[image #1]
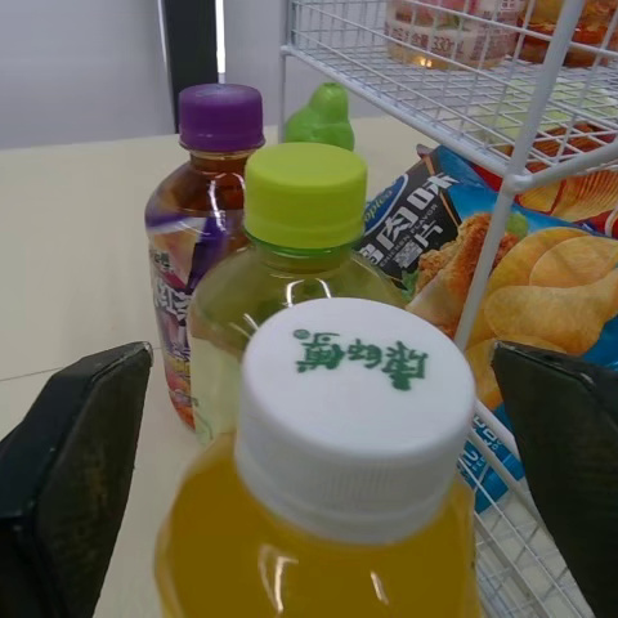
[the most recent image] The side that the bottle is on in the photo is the left.
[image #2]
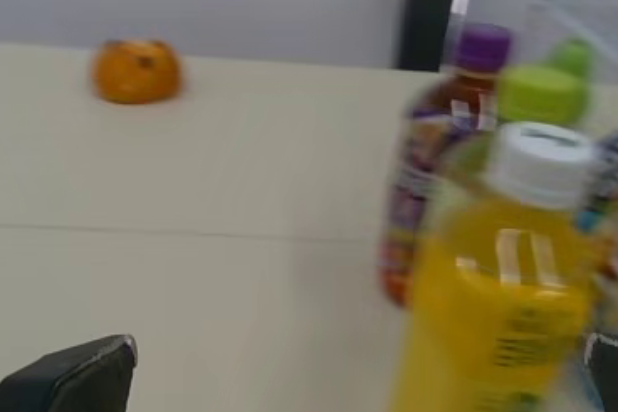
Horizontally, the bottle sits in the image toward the right.
